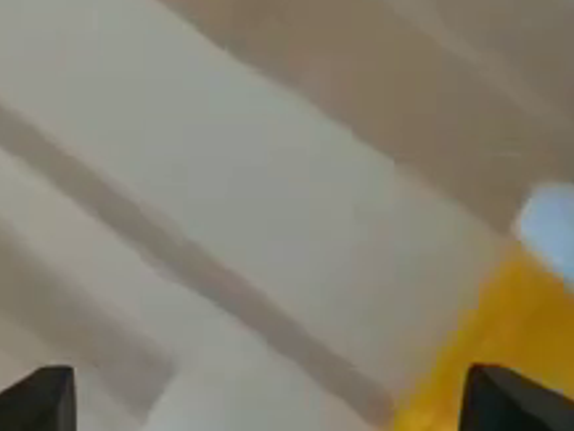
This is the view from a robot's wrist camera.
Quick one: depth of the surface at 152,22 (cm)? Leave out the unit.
15.9
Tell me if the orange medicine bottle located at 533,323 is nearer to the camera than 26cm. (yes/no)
yes
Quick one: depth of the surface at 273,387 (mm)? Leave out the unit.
175
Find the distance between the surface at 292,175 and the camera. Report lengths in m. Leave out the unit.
0.160
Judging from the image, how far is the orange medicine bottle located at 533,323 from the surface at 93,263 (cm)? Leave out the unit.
8.9
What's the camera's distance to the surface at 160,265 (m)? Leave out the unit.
0.174
